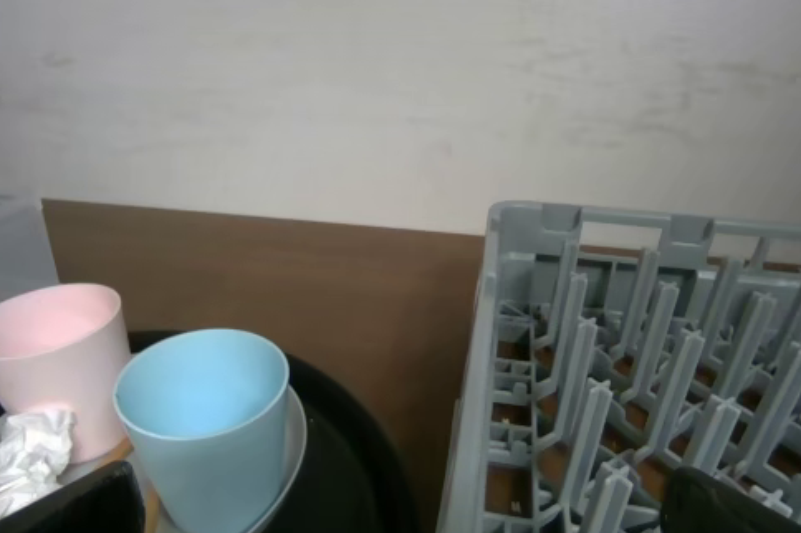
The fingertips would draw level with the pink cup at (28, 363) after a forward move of 15 cm.
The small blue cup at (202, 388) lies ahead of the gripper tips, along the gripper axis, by 16 cm.
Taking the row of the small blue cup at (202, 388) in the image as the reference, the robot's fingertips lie below it.
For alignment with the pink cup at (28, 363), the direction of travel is left.
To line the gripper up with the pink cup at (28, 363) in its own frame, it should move 18 cm to the left and 7 cm down.
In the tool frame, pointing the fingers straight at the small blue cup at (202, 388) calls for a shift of 10 cm to the left and 9 cm down.
